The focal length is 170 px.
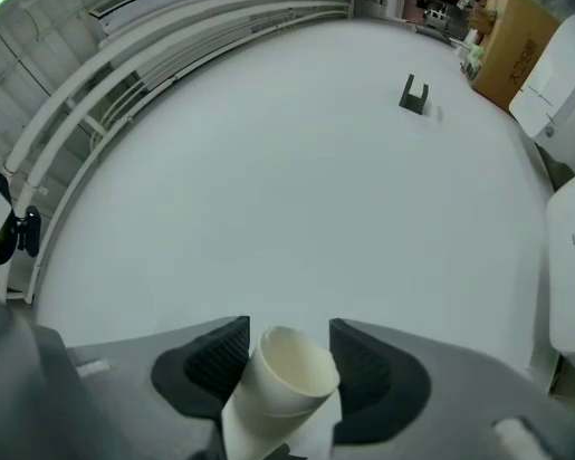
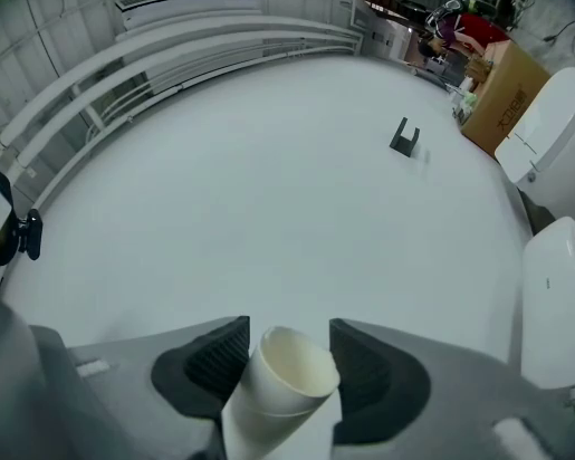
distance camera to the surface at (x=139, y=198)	409 mm
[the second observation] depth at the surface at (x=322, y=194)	427 mm
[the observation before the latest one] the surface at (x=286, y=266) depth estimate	310 mm
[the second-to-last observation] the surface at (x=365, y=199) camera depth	347 mm
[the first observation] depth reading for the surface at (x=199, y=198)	393 mm
